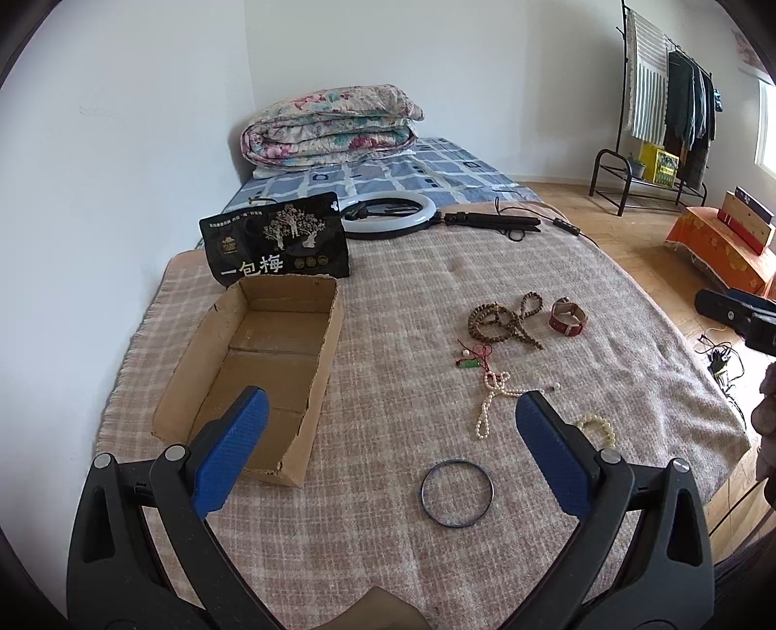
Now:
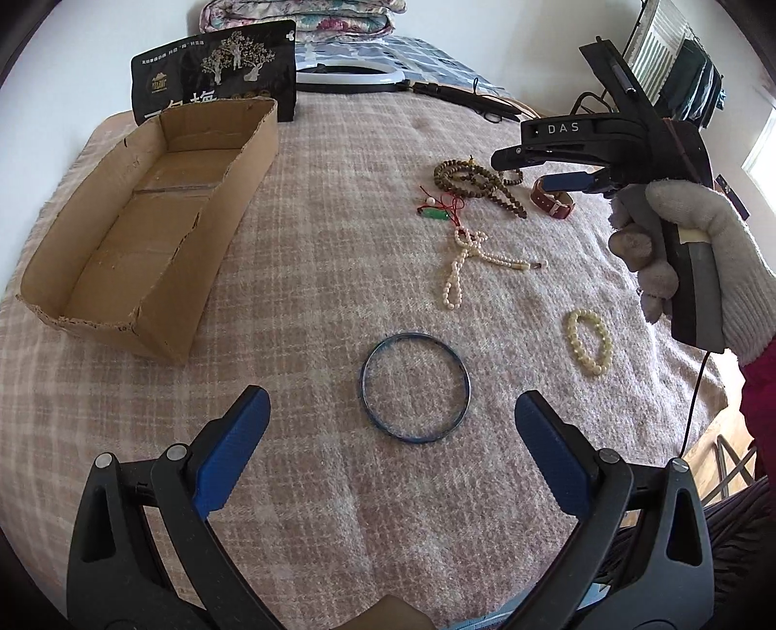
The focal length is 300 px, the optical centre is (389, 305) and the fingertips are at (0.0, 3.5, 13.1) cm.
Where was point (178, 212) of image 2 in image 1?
[279, 373]
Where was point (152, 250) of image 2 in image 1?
[270, 406]
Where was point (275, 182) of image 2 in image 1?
[347, 347]
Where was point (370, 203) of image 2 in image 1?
[420, 362]
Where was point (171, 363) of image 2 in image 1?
[292, 486]
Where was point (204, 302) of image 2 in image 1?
[311, 445]
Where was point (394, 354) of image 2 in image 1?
[442, 474]
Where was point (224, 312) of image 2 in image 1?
[326, 452]
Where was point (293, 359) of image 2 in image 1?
[377, 481]
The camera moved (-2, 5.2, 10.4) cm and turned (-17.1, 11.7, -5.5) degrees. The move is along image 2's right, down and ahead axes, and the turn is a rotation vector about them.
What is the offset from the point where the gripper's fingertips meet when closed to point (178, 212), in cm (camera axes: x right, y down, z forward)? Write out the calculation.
Match in image 1: (279, 373)
Lens distortion: too large to triangulate
Estimated depth ≈ 21.1 cm
Right of the camera ≈ -19.0 cm
Down from the camera ≈ -8.4 cm
Offset = (right, down, depth) - fingertips = (-19.0, -8.4, 21.1) - (0.0, 3.5, 13.1) = (-19.0, -11.9, 8.0) cm
Is that point where the fingertips would close? no
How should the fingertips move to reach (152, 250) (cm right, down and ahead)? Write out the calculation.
Match in image 1: (270, 406)
Lens distortion: too large to triangulate
Estimated depth ≈ 18.7 cm
Right of the camera ≈ -19.6 cm
Down from the camera ≈ -4.5 cm
Offset = (right, down, depth) - fingertips = (-19.6, -4.5, 18.7) - (0.0, 3.5, 13.1) = (-19.6, -8.0, 5.6) cm
Is that point where the fingertips would close? no
